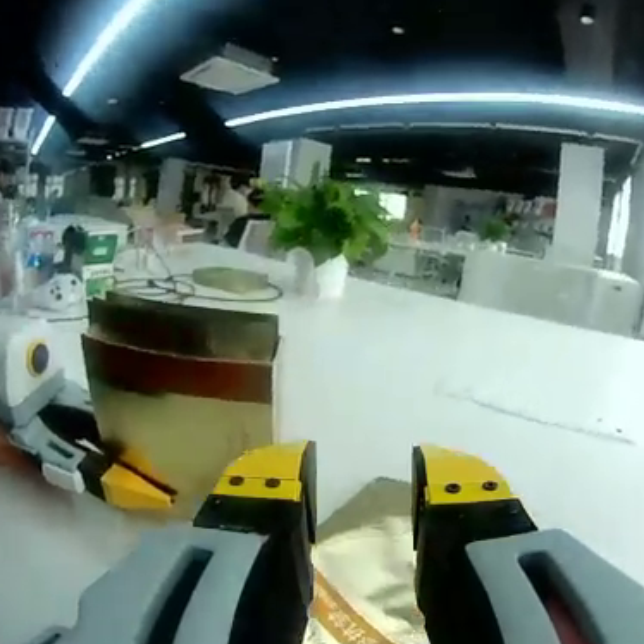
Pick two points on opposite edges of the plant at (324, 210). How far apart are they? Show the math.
Physical size ≈ 19.5 cm
Opposite edges: (323, 181), (326, 260)
Size in pixels = √((326 − 323)² + (260 − 181)²) = 79 px
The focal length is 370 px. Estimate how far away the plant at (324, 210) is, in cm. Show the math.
Depth = focal length × physical size ÷ size in pixels = 370 × 19.5 ÷ 79 = 91.3 cm
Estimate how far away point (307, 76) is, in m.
3.837
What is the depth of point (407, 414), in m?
0.420
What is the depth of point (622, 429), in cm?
37.7
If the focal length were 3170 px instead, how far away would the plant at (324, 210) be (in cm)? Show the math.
Depth = focal length × physical size ÷ size in pixels = 3170 × 19.5 ÷ 79 = 782.5 cm
